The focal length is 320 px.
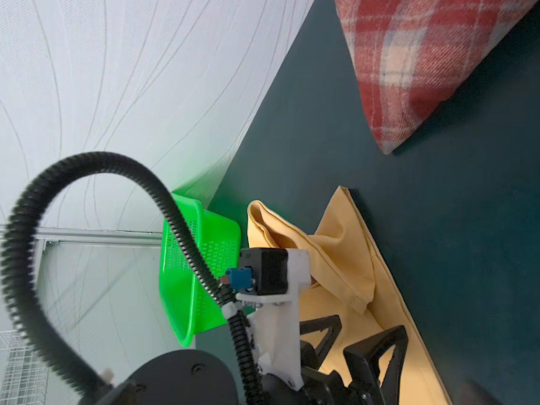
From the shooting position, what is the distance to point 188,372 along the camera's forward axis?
157 millimetres

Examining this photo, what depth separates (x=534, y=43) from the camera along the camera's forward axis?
0.218 meters

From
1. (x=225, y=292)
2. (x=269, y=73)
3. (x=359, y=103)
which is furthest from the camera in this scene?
(x=269, y=73)

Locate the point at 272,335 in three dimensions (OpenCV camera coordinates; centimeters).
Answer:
(0.3, 8.8, 22.2)

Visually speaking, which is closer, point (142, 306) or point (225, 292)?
point (225, 292)

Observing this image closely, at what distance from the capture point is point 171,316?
0.737 m

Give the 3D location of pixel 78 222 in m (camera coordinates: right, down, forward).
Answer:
(-0.513, 0.053, 0.909)

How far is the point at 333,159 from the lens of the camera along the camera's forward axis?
16.19 inches

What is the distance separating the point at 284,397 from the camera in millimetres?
209

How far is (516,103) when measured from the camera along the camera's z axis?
223mm

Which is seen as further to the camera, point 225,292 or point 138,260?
point 138,260

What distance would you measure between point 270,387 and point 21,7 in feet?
1.787

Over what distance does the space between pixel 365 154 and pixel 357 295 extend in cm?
14.8

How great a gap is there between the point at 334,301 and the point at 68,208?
0.779 metres

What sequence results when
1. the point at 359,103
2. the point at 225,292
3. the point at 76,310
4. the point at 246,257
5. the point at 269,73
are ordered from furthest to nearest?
1. the point at 76,310
2. the point at 269,73
3. the point at 359,103
4. the point at 246,257
5. the point at 225,292

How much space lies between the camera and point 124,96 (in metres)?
0.598

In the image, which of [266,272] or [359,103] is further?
[359,103]

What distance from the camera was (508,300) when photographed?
211 mm

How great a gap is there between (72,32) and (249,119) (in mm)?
324

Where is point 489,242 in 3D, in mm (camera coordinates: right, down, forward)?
(164, 28, 228)

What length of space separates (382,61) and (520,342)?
0.237 metres

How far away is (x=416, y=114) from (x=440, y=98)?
2.2cm

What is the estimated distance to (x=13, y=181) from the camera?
72.8cm
